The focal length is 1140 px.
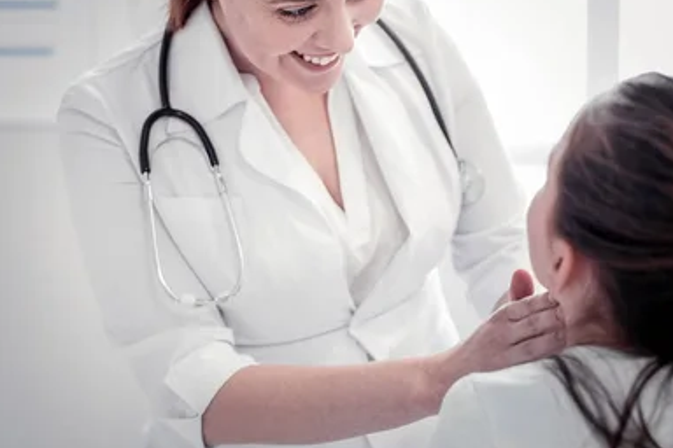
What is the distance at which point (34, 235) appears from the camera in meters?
2.13

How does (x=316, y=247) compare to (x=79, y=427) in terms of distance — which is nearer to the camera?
(x=316, y=247)

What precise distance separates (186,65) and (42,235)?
0.75 m

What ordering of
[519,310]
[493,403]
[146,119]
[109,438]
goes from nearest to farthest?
1. [493,403]
2. [519,310]
3. [146,119]
4. [109,438]

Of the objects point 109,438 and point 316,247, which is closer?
point 316,247

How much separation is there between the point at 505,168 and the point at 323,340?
1.21ft

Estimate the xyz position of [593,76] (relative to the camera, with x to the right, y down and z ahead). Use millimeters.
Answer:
(421, -243, 1859)

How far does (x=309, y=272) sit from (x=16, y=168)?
882mm

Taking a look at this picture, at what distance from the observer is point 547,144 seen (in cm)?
191

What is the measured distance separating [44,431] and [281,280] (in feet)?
3.09

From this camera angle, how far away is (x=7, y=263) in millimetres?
2146

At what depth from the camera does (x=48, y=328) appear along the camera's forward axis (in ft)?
7.03

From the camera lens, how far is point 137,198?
142 cm

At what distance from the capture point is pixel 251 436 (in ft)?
4.42

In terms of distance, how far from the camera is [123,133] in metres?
1.44

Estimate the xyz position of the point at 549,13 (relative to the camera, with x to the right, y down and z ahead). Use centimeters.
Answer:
(35, -35, 187)

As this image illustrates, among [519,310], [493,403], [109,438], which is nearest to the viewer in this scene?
[493,403]

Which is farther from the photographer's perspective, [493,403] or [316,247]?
[316,247]

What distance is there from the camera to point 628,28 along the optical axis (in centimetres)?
183

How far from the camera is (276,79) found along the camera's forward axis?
155 centimetres

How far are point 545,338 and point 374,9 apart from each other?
49cm

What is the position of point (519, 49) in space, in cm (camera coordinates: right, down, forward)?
(30, -29, 189)

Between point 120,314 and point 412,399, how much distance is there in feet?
1.25
